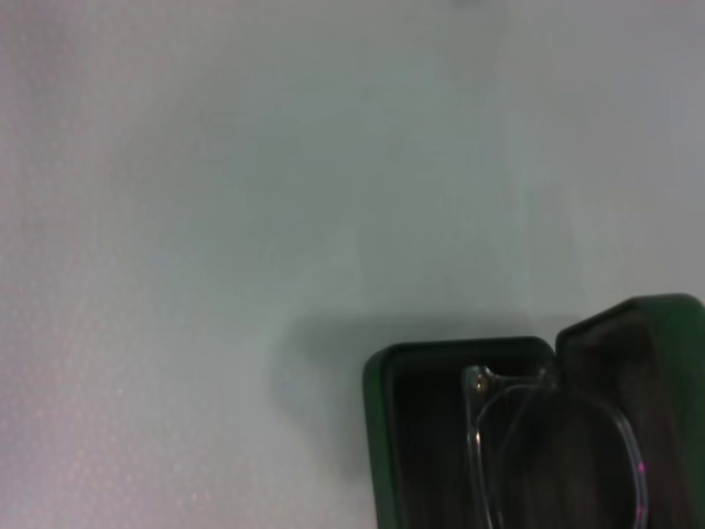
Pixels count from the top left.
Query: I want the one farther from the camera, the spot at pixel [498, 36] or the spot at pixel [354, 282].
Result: I'd go with the spot at pixel [498, 36].
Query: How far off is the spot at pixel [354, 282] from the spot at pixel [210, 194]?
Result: Roughly 2.3 in.
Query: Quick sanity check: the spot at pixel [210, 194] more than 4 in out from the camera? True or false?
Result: True
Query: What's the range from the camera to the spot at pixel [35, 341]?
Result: Looks like 7.7 in.
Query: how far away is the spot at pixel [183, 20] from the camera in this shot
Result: It's 9.5 in away.
